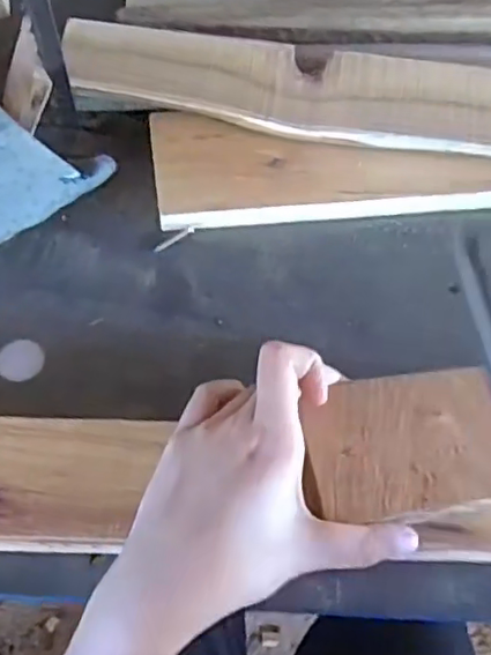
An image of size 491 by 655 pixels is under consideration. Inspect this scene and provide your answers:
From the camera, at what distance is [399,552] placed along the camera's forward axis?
12.29 inches

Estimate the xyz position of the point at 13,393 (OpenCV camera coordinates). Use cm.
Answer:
(-12.7, 3.5, 38.0)

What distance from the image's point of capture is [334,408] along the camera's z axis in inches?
13.16

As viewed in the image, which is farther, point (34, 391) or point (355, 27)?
point (355, 27)

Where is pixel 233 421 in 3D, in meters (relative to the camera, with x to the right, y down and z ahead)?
(-0.005, 0.042, 0.309)

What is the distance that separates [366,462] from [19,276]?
0.242 m

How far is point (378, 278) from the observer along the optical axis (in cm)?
43.0

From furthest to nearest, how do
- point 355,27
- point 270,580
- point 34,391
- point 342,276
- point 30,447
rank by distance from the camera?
point 355,27, point 342,276, point 34,391, point 30,447, point 270,580

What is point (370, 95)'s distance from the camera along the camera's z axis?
0.469m

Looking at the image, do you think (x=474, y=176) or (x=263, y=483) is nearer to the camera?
(x=263, y=483)

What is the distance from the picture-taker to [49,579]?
332 mm

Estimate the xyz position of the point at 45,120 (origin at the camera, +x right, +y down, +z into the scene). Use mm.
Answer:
(-145, -150, 485)

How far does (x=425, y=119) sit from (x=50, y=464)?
33.3 centimetres

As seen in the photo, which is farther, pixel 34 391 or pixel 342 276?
pixel 342 276

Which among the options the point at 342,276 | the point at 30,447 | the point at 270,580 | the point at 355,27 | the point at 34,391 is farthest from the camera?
the point at 355,27

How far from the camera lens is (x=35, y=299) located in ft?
1.360

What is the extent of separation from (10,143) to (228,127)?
0.532 feet

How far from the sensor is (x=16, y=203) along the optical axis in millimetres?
386

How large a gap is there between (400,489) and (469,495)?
0.104ft

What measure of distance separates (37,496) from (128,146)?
27.5 cm

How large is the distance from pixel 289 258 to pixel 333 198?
5.6cm

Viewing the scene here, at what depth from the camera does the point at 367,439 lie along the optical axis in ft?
1.079

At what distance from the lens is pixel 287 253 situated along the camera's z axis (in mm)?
438
